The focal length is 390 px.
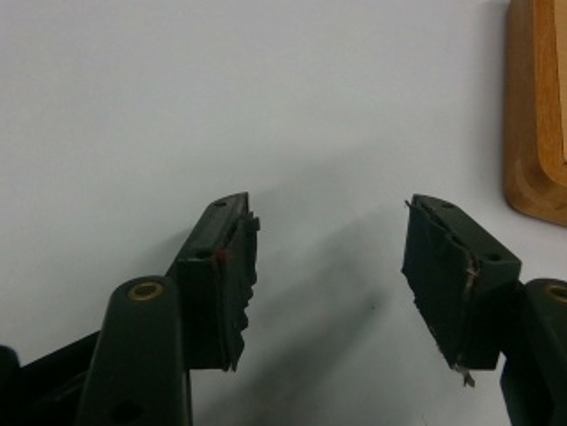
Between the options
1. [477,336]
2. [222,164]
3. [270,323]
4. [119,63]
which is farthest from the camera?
[119,63]

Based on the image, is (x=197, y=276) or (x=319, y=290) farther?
(x=319, y=290)

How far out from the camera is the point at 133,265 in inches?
4.62

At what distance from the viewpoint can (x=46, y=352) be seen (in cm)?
10.5

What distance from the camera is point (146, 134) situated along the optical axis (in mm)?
140

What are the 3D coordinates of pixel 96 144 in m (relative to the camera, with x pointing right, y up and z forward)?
(-0.066, 0.024, 0.137)

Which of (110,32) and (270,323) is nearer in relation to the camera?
(270,323)

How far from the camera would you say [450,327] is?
7.2cm

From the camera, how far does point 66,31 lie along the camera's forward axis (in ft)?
0.54

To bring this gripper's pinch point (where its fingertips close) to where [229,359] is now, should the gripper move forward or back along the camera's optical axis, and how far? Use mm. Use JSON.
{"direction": "back", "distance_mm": 35}

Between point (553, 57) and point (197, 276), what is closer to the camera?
point (197, 276)

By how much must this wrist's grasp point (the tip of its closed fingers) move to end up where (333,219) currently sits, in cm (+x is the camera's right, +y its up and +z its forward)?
(0.4, 0.0, 1.5)

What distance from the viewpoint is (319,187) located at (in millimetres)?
132

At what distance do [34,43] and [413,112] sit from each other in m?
0.16

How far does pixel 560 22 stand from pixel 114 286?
18.4 centimetres

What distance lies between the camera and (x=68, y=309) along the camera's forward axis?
0.11 m

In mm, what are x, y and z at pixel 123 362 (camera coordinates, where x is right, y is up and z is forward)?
(-22, -20, 53)

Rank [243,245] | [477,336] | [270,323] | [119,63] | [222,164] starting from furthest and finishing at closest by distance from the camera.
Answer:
[119,63] > [222,164] > [270,323] > [243,245] > [477,336]

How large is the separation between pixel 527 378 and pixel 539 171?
0.08m

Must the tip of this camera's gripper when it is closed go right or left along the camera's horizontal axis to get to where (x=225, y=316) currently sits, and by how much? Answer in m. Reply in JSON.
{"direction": "left", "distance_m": 0.024}

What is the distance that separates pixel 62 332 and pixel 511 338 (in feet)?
0.36

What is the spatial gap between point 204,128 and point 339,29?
0.08 m

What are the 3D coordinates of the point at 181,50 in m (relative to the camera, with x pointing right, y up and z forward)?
(-0.042, 0.067, 0.160)

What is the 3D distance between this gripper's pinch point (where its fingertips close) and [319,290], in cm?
2.2

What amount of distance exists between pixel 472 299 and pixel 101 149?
0.12 m

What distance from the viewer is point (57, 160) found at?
0.13 metres

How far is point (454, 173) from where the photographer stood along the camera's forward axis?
0.14m
